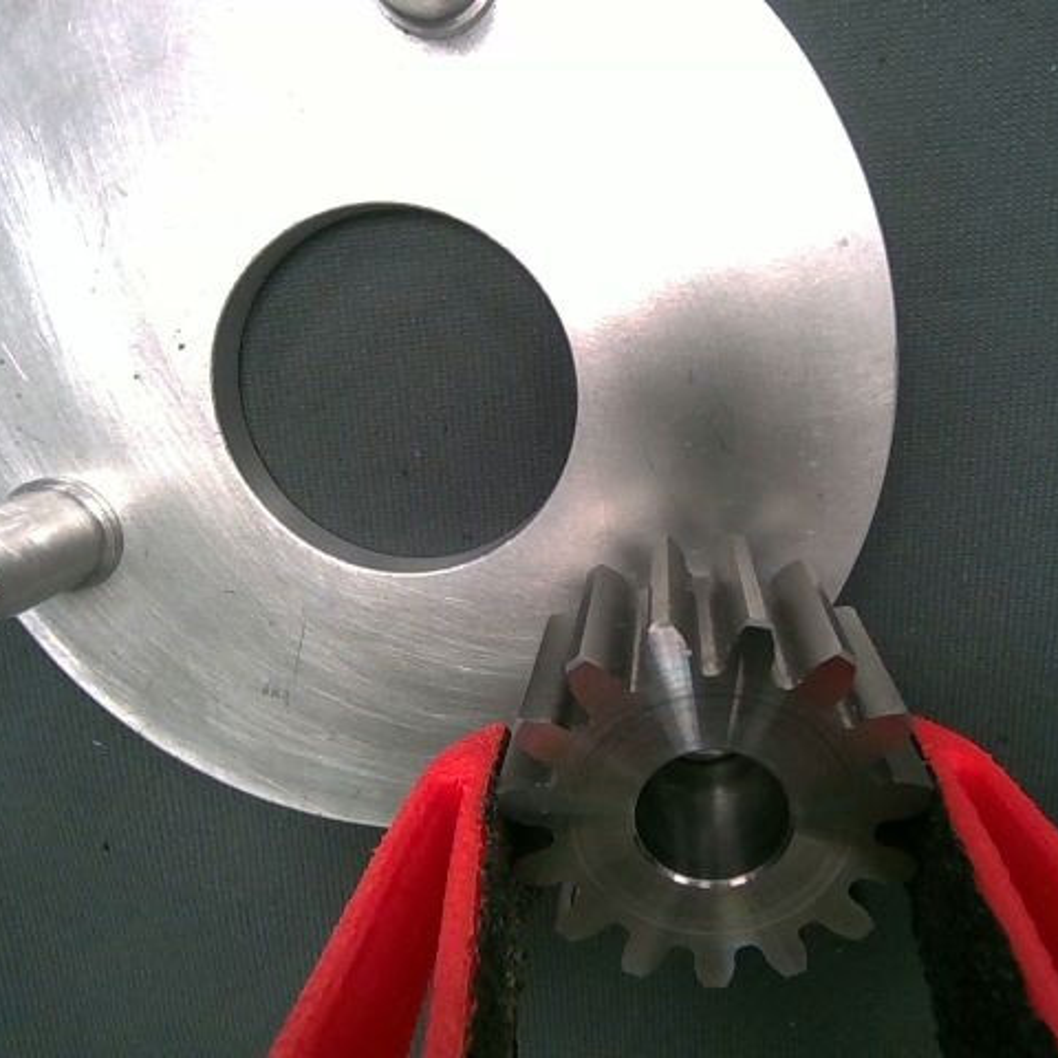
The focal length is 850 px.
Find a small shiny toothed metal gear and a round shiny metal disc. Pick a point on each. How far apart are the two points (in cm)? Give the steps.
Small shiny toothed metal gear: at (706, 776), depth ≈ 8.8 cm
Round shiny metal disc: at (124, 159), depth ≈ 10.3 cm
Gap across the image ≈ 10.0 cm
Depth gap = 10.3 - 8.8 = 1.5 cm
Straight-line distance = √(gap across the image² + depth gap²) = √(10.0² + 1.5²) = 10.1 cm
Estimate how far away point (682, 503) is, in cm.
11.6
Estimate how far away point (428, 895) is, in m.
0.078
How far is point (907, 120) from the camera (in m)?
0.107
